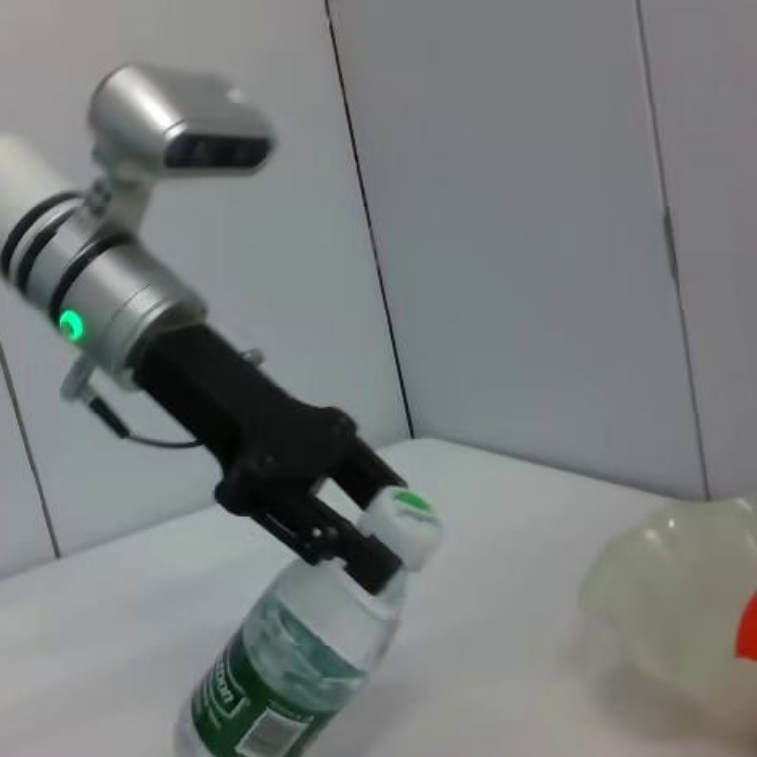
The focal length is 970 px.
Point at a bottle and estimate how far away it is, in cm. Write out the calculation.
Pixel: (315, 636)
Opposite edges: (256, 603), (364, 683)
Apparent size = √((364 - 256)² + (683 - 603)²) = 134 px
Actual size ≈ 5.9 cm
Depth = focal length × actual size / apparent size = 970 × 5.9 / 134 = 42.7 cm
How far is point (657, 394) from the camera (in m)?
0.731
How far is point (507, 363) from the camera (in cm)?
88.5
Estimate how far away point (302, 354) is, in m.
1.014
